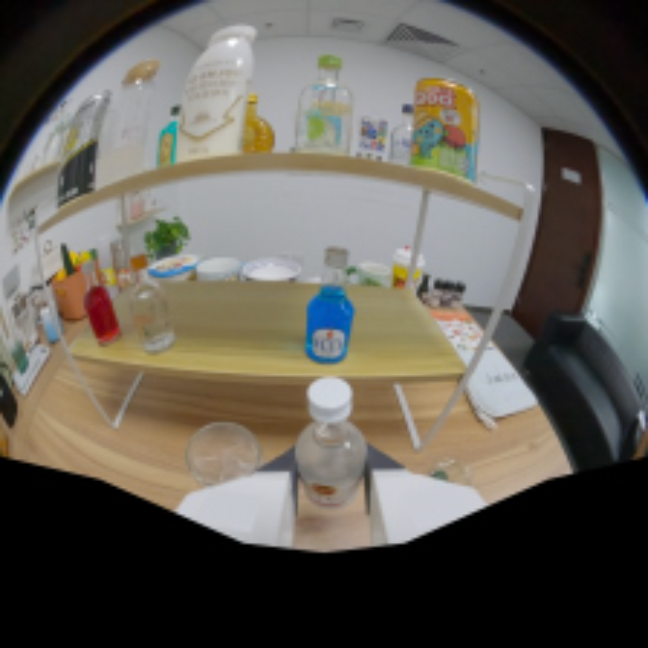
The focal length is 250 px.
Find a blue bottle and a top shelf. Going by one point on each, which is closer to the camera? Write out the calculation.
Blue bottle: pixel (331, 325), depth ≈ 20.2 cm
Top shelf: pixel (290, 163), depth ≈ 12.1 cm
Compare the depths: 12.1 < 20.2
Answer: top shelf
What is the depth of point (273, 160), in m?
0.12
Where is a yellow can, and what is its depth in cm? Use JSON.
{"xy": [441, 128], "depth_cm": 12.0}
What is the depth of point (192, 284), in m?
0.35
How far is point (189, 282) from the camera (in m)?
0.36
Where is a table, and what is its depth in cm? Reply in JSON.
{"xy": [131, 435], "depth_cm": 27.2}
